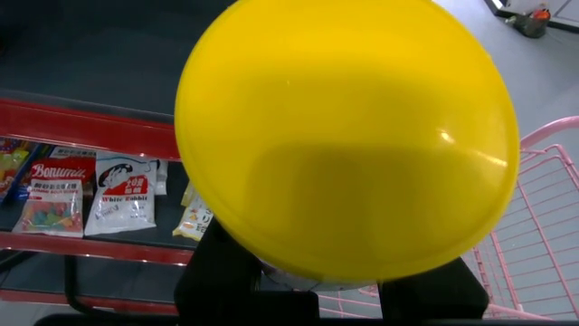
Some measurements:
[request] Length of the straight line joining the surface at column 116, row 203 and the surface at column 188, row 39 (cm)? Return JSON.
[reply] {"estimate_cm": 42}
[request] camera to the surface at column 135, row 186 distance pls
(Unit: cm) Return JSON.
[reply] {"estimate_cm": 64}
[request] If I'm looking through this camera, how far away is the surface at column 558, row 93 (cm)? Return JSON.
[reply] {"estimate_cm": 225}
[request] does the surface at column 144, row 273 sit closer to the lens than the surface at column 188, row 39 does
Return JSON.
[reply] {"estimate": false}
[request] How far does the surface at column 116, row 203 lie from the point of view of this shot (cm)? Return JSON.
[reply] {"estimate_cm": 63}
[request] In this image, is the surface at column 151, row 234 over 31 centimeters away from the camera? Return JSON.
[reply] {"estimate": true}
[request] Please tell me the depth of the surface at column 62, row 103 as seen from the camera. (Unit: cm) Return JSON.
[reply] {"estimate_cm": 28}
[request] Distance of the surface at column 62, row 103 relative to the surface at column 151, row 234 (cm)? Return JSON.
[reply] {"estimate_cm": 42}
